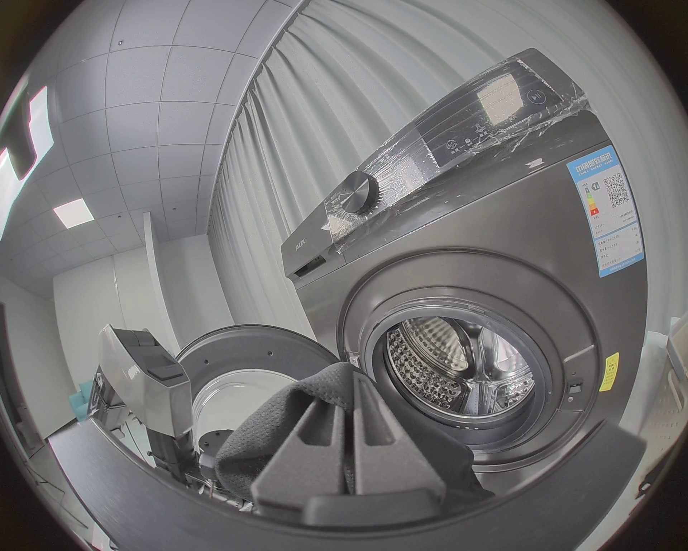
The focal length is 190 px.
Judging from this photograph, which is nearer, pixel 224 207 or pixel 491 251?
pixel 491 251

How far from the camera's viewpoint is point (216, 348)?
0.977 feet

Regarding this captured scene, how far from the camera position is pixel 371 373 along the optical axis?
349 millimetres

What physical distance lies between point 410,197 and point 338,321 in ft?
0.884

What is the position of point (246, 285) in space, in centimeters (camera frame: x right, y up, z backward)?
(-128.2, -13.1, -227.1)

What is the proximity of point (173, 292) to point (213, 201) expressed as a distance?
2014 mm

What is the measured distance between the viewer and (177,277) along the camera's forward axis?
3.055 m

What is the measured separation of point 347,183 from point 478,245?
7.40 inches

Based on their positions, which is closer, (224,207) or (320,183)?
(320,183)

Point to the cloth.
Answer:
(286, 423)

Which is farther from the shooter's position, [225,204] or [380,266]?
[225,204]

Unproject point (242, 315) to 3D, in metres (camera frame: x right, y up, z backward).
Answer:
(-1.700, -0.671, -2.843)

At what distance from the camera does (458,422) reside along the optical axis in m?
0.299

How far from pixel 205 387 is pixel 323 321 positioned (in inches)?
11.30

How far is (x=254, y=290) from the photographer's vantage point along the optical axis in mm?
2115

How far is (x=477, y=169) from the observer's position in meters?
0.144

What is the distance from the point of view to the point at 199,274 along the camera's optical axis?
334.6 centimetres

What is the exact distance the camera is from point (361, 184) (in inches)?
9.05
